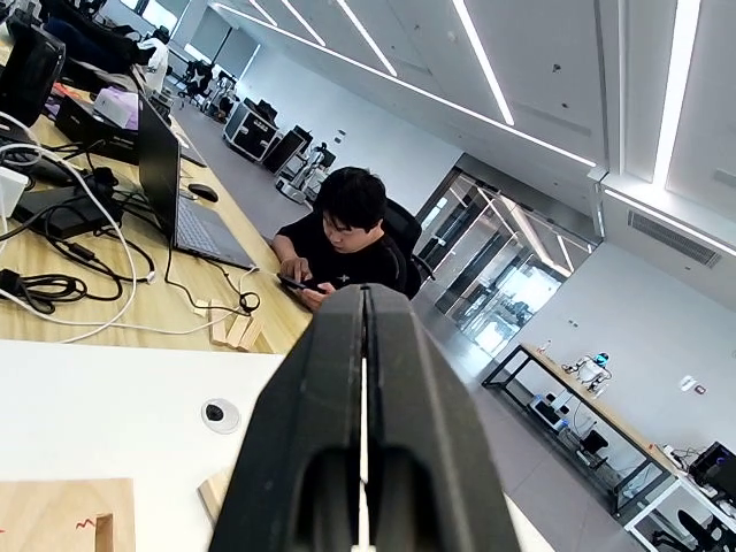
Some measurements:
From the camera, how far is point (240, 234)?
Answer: 45.5 inches.
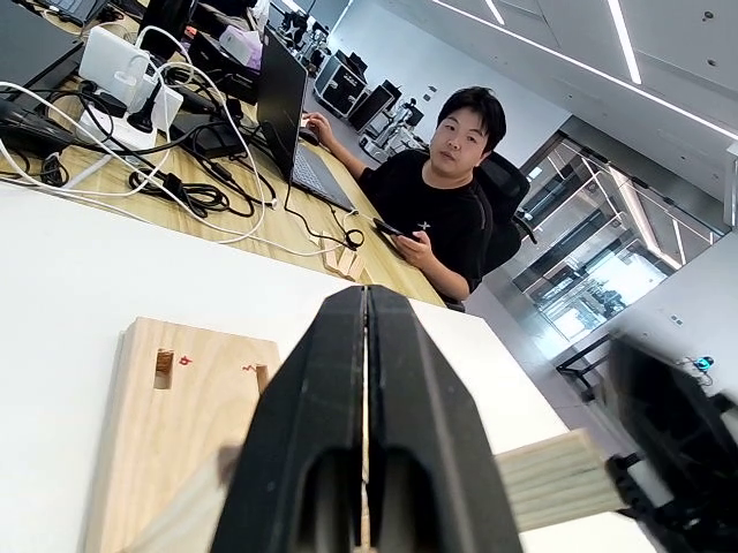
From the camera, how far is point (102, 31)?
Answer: 19.3 inches.
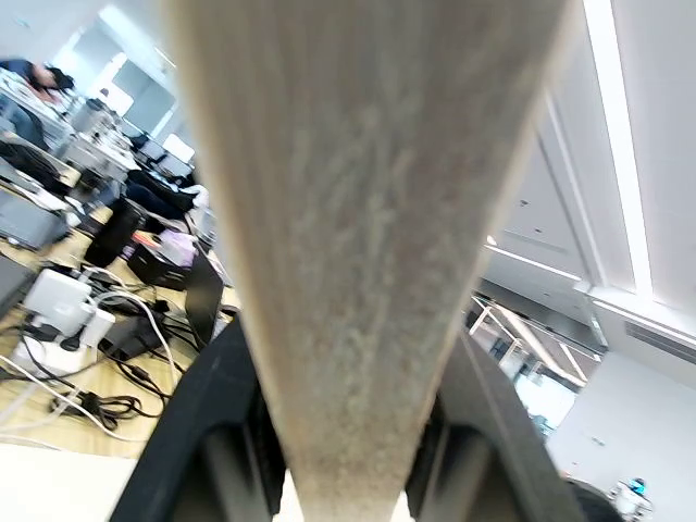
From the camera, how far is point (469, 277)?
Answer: 1.8 inches.
